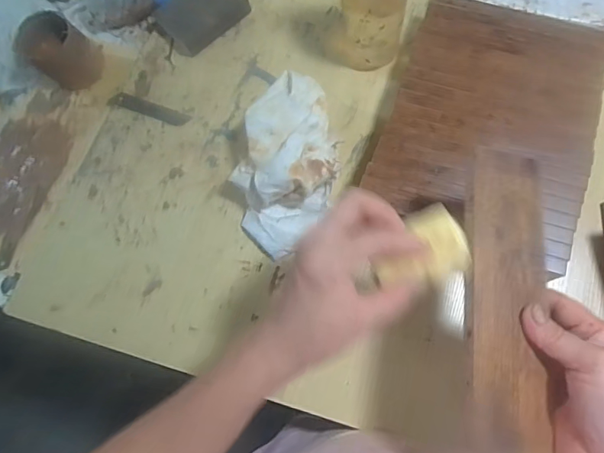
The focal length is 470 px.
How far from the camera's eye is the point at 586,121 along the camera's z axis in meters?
0.453

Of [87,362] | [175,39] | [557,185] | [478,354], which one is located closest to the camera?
[478,354]

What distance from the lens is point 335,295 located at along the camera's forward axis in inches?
12.49

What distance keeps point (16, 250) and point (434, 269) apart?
1.570 ft

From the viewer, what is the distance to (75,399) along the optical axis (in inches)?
53.18

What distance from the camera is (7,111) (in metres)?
0.633

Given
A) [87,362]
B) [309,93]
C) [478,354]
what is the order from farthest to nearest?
1. [87,362]
2. [309,93]
3. [478,354]

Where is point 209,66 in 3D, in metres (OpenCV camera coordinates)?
(-0.111, -0.202, 0.599)

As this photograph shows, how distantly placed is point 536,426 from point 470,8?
43.3 centimetres

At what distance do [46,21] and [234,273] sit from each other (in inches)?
14.60

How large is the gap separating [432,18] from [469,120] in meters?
0.131

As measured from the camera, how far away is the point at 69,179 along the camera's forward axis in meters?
0.592

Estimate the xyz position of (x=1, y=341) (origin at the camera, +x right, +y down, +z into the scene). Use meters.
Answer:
(-0.718, 0.267, 1.342)

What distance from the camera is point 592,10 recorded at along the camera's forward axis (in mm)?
484

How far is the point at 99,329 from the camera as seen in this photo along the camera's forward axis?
0.539 metres

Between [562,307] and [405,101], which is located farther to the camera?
[405,101]

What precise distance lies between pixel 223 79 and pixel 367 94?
0.590 ft

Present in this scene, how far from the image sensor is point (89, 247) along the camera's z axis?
56.4 cm

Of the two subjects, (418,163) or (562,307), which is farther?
(418,163)

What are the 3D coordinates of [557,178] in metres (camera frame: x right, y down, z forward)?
(0.263, -0.049, 0.451)

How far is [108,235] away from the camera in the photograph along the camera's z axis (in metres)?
0.563

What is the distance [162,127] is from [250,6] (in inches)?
7.54

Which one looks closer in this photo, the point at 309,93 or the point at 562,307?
the point at 562,307
